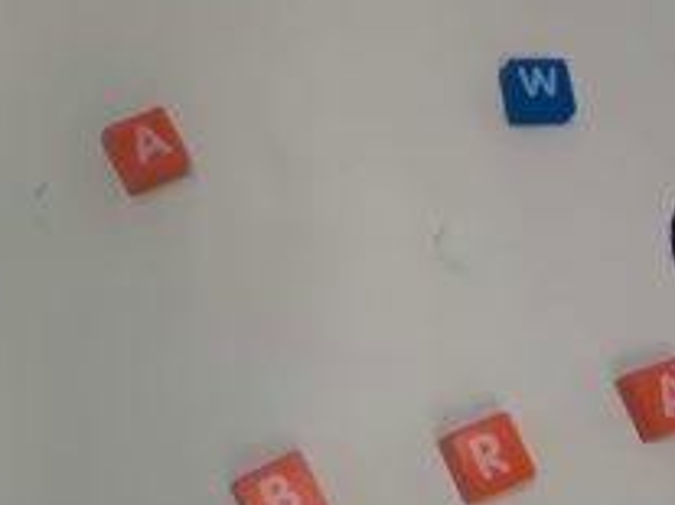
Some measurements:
What's the z-distance of pixel (158, 366) from the camera?
A) 0.444 m
B) 0.127 m
C) 0.237 m
D) 0.068 m
A
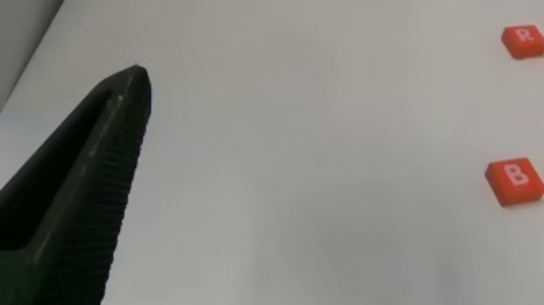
What's the z-distance of pixel (410, 18) from the camera?
A) 0.519 m
B) 0.947 m
C) 1.728 m
A
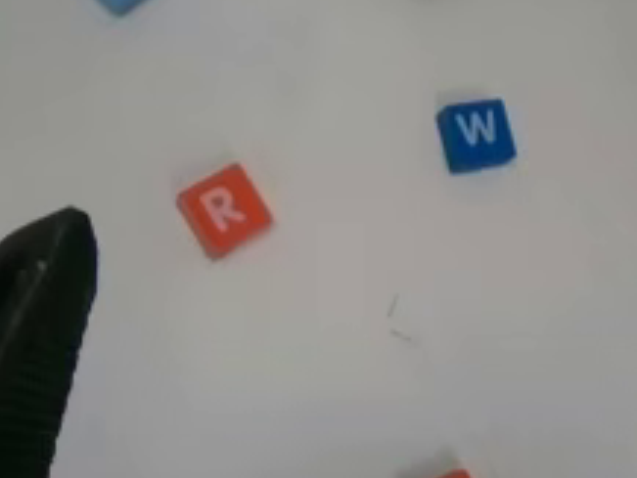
What's the z-distance of pixel (614, 379) from the camera?
A) 0.448 m
B) 1.379 m
C) 0.786 m
A
